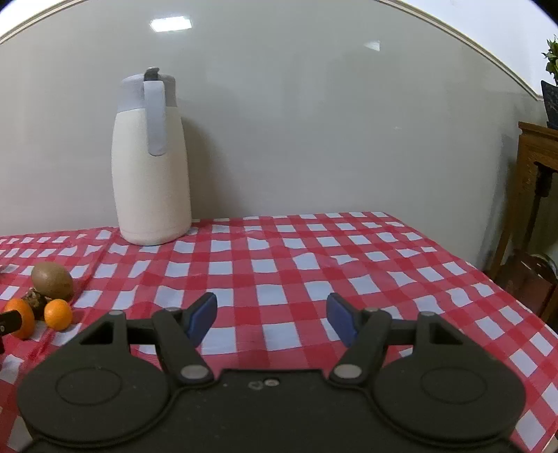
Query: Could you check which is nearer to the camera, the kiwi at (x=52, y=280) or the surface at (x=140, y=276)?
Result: kiwi at (x=52, y=280)
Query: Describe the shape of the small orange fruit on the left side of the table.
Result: Round, like a ball
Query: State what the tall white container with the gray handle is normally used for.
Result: It is normally used for holding and pouring drinks, often keeping them hot or cold.
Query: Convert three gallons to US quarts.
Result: Three gallons is equal to 12 US quarts.
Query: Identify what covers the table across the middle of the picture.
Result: It is a red and white checked tablecloth.
